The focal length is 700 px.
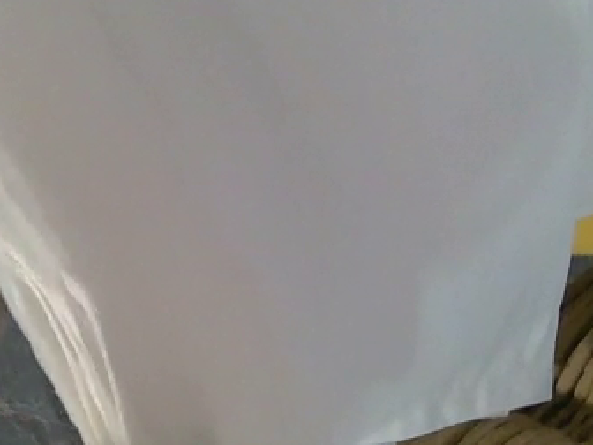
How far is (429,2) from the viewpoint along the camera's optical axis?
0.189m

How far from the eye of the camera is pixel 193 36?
0.152 meters

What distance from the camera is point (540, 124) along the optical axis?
21.3cm

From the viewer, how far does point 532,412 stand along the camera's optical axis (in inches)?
9.98

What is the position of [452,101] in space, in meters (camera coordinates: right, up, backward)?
(0.041, 0.032, -0.195)

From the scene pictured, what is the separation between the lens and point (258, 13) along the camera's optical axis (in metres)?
0.160

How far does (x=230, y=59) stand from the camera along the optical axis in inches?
6.21

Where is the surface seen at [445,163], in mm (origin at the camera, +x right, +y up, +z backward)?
(39, 16, -195)

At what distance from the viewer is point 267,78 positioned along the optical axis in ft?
0.537

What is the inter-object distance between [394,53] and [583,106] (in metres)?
0.073

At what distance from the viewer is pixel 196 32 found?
15.2 cm

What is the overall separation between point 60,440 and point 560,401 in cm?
16.9

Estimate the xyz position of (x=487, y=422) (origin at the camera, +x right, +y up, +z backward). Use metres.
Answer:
(0.059, -0.063, -0.231)

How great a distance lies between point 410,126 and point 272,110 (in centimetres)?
4.1

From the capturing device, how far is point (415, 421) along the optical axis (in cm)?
22.3

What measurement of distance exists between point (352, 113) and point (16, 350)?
0.349 ft
